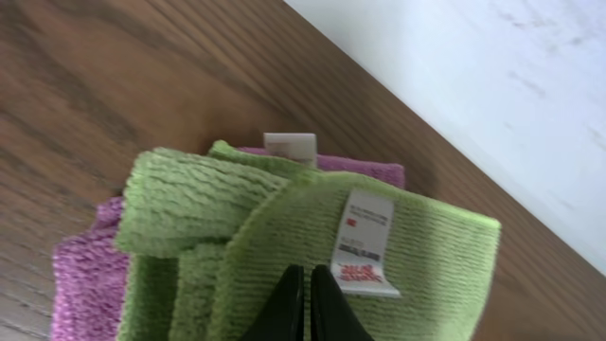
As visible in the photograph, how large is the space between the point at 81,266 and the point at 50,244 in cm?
2.4

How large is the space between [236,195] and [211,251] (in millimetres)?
18

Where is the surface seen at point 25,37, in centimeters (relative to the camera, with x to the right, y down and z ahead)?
(-12.3, -5.9, 13.3)

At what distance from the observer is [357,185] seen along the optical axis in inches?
4.45

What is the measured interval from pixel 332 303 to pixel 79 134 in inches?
5.27

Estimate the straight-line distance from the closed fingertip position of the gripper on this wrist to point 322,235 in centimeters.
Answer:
1.6

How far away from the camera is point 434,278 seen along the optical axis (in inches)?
4.81

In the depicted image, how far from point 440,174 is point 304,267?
165 millimetres

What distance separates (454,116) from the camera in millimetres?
238

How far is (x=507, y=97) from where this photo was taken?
0.722 feet

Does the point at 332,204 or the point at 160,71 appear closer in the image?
the point at 332,204

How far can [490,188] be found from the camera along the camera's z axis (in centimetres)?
24.6

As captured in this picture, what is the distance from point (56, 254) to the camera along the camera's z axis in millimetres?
122

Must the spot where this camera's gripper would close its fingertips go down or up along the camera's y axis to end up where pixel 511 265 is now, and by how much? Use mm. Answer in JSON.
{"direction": "down", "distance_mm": 41}

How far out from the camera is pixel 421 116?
229mm

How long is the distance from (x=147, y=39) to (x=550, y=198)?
34.5cm

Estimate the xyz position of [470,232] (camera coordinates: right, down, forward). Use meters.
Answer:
(0.073, 0.027, 0.135)

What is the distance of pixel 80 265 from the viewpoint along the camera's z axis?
4.47 inches

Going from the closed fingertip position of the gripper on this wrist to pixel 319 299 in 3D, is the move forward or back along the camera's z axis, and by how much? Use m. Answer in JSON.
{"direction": "back", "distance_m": 0.025}

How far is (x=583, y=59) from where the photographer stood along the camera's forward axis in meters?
0.183

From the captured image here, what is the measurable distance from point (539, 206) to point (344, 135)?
8.62 inches

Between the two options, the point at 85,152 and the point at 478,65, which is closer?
the point at 85,152

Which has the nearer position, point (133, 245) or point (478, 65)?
point (133, 245)

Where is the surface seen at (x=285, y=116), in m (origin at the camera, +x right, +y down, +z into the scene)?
(-0.012, -0.032, 0.180)

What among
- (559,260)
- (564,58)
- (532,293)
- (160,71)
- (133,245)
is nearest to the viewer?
(133,245)

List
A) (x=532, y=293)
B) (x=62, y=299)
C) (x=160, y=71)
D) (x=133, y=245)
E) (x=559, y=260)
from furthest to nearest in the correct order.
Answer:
(x=559, y=260) > (x=532, y=293) > (x=160, y=71) > (x=62, y=299) > (x=133, y=245)

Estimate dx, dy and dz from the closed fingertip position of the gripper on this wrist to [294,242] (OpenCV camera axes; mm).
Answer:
(-2, -11, 1)
